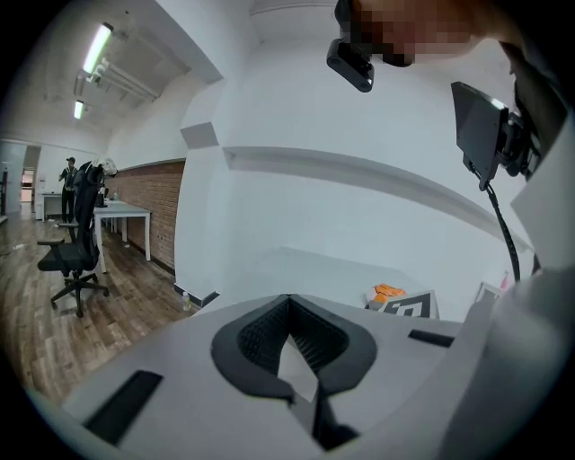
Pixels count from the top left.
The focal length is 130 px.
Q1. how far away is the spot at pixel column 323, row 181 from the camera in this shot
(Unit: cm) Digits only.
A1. 100.9

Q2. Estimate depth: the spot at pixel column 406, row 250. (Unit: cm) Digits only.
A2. 90.9

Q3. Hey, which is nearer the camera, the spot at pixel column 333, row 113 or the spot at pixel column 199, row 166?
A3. spot at pixel column 333, row 113

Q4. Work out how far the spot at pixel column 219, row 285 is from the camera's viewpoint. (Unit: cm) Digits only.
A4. 127.7

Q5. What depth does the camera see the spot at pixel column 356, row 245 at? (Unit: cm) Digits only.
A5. 100.1

